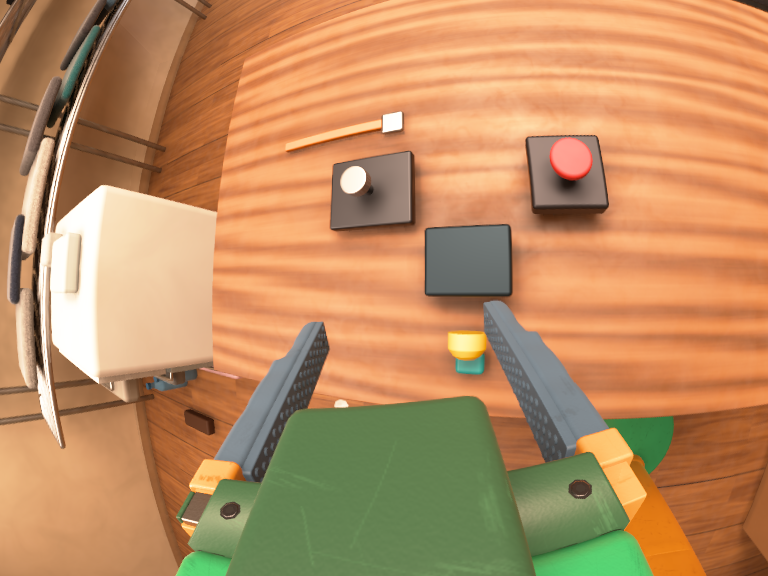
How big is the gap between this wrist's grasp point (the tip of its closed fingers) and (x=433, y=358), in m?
0.260

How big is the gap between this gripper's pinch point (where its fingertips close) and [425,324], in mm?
255

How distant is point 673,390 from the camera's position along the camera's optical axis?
11.21 inches

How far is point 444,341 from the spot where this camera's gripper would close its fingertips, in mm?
253

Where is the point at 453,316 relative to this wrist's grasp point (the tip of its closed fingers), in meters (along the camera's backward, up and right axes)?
(-0.237, -0.015, 0.075)

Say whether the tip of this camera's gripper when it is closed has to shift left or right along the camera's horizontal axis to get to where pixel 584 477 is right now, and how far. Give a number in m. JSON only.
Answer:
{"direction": "right", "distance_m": 0.027}

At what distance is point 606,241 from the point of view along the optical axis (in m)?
0.331

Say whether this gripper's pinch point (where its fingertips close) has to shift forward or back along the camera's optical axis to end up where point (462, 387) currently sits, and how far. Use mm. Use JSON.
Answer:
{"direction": "forward", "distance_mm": 228}

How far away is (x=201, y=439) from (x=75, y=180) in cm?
196.3

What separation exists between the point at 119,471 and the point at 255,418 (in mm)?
2896

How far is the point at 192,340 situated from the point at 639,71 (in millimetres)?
1305

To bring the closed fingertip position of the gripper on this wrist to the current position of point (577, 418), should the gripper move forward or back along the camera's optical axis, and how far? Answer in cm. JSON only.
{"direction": "back", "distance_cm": 9.3}

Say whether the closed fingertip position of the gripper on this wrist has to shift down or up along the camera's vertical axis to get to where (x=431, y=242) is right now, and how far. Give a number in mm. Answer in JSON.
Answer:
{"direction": "up", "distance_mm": 71}

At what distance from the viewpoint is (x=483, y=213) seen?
1.287 ft

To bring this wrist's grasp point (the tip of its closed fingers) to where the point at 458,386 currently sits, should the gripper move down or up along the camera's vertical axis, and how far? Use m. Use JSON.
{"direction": "down", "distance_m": 0.104}

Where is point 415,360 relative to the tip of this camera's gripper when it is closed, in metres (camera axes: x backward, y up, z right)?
(-0.254, -0.074, 0.030)

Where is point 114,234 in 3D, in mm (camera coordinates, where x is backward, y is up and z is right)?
(-711, 150, -758)

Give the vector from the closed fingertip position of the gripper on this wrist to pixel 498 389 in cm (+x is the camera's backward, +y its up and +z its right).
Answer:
(-21.0, -10.4, 13.0)

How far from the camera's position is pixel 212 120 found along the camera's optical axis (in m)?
1.779

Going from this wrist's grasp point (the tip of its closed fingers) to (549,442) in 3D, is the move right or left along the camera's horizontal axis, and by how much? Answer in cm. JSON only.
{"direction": "right", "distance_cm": 3.6}
